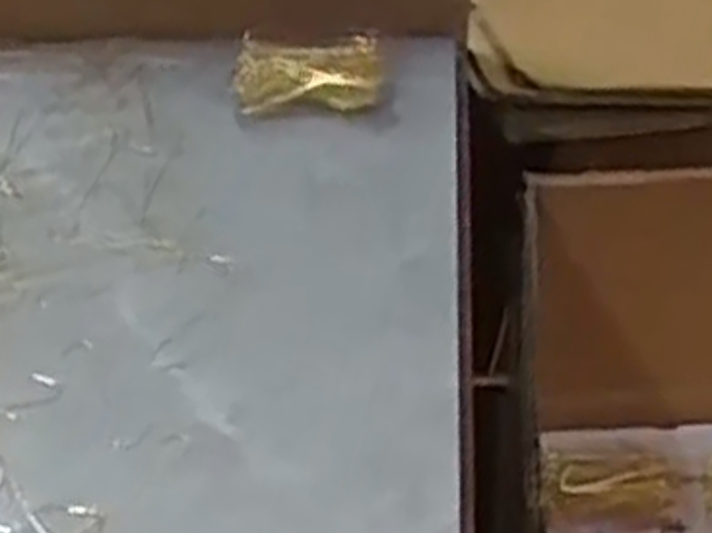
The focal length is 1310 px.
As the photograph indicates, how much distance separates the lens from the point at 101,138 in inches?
24.84

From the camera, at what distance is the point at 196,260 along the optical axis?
54.7cm

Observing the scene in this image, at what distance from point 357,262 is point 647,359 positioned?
307 mm

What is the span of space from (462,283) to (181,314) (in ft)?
0.375

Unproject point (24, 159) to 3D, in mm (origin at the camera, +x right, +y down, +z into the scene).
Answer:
(-157, -51, 614)

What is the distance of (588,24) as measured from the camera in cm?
96.1

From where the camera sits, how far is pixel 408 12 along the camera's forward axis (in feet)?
2.267

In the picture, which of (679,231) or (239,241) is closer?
(239,241)

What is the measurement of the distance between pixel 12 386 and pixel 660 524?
420 millimetres

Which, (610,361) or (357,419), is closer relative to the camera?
(357,419)

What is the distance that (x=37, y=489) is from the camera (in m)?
0.448

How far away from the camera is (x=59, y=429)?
46.9 cm

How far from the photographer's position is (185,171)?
0.604 m

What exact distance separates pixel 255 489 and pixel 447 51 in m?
0.315

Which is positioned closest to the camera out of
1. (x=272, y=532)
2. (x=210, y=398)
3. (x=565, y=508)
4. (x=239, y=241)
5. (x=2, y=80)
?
(x=272, y=532)

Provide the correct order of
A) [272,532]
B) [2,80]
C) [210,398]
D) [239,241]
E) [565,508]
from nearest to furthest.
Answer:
[272,532] < [210,398] < [239,241] < [2,80] < [565,508]

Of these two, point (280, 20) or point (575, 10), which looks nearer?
point (280, 20)

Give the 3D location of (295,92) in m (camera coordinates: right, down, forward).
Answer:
(-0.029, -0.084, 0.627)

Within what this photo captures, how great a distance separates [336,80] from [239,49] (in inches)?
2.49

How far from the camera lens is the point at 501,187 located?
27.29 inches

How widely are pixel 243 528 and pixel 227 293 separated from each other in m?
0.124

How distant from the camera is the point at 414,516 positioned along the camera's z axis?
0.431m

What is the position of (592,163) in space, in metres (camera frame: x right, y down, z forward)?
(0.127, -0.055, 0.716)
